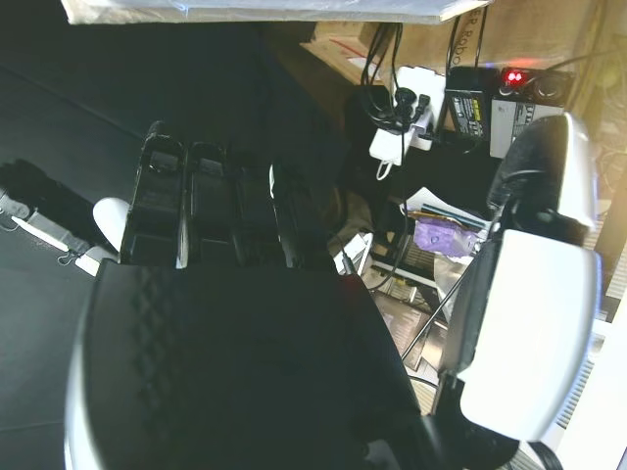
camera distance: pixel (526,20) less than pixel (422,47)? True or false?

true

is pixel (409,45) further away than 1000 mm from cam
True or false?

false

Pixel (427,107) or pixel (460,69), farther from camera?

pixel (427,107)

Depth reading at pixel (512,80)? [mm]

469

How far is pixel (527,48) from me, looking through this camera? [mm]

448

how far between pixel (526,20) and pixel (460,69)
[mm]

101

